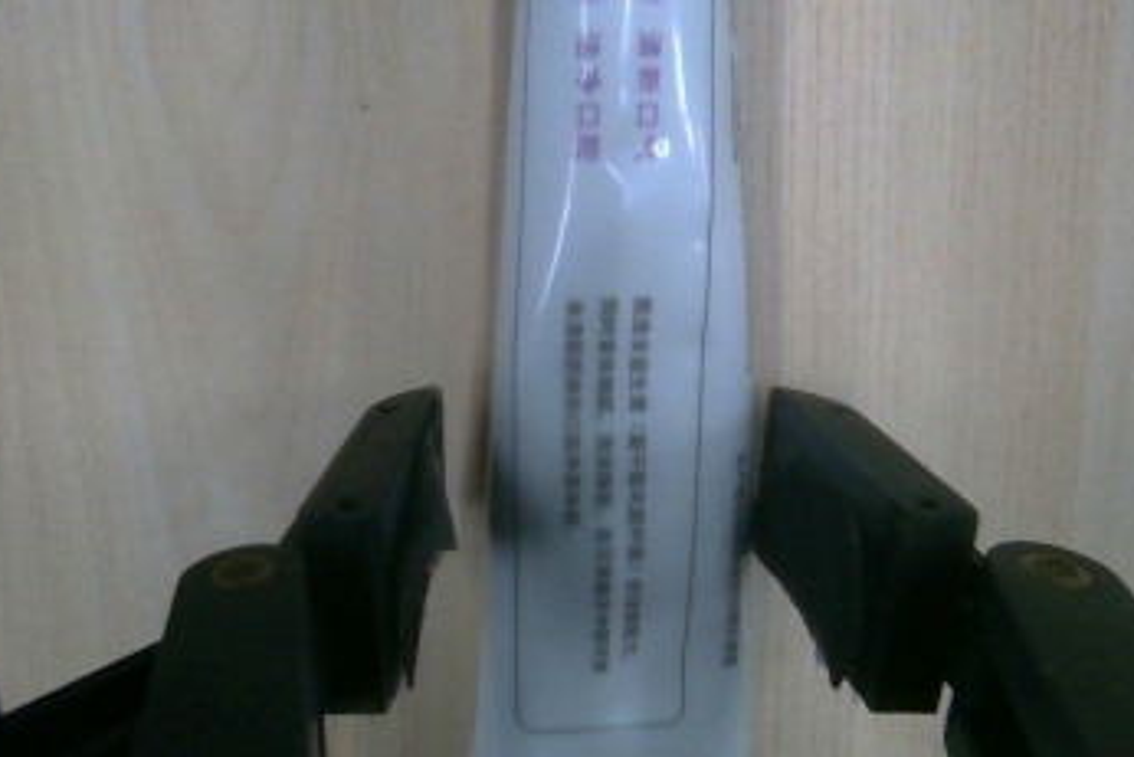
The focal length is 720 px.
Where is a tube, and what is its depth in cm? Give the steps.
Position in the image: (611, 693)
Edges: (493, 393), (748, 393)
Size in pixels = 748 - 493 = 255 px
Physical size ~ 3.4 cm
Depth = focal length * physical size / size in pixels = 720 * 3.4 / 255 = 9.6 cm
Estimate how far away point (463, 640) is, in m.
0.120
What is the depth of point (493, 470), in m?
0.100
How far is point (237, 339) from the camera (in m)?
0.115
